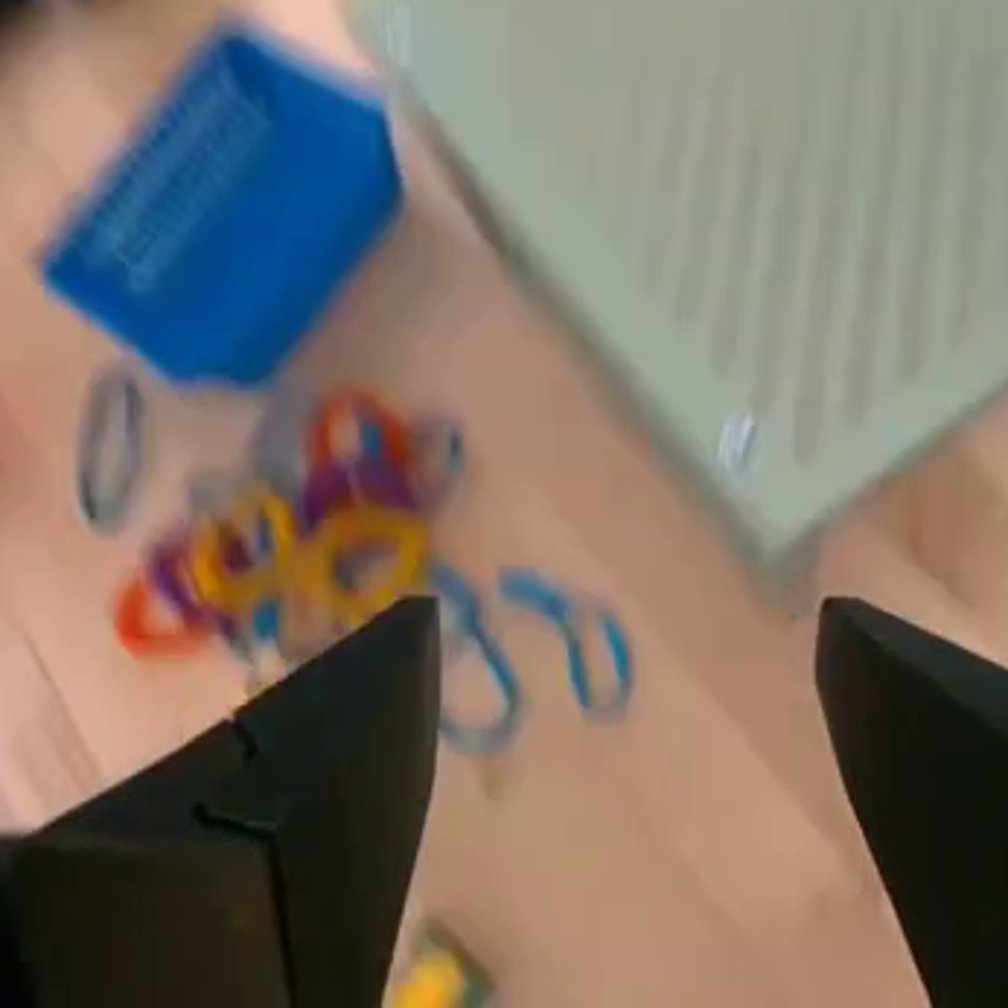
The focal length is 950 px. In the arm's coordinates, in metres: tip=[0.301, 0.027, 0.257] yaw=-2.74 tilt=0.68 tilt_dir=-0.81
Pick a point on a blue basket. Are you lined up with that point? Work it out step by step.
Blue basket: pixel (202, 254)
Spot straight below the gripper: (776, 712)
Offset right in the image ≈ -0.271 m
Offset up in the image ≈ 0.227 m
Image right, in the arm's axes = (cos(yaw), sin(yaw)) = (cos(-2.74), sin(-2.74)) = (-0.920, -0.391)
Image up, in the arm's axes = (-sin(yaw), cos(yaw)) = (0.391, -0.920)
Move = offset right × image right + offset up × image up = -0.271 × (-0.920, -0.391) + 0.227 × (0.391, -0.920) = (0.338, -0.103) m
New position = tip + move = (0.301, 0.027) + (0.338, -0.103) = (0.639, -0.076) m
Length of the move = √(0.338² + (-0.103)²) = 0.353 m
Lined up (within 0.02 m)? 0.353 ≥ 0.02, so no
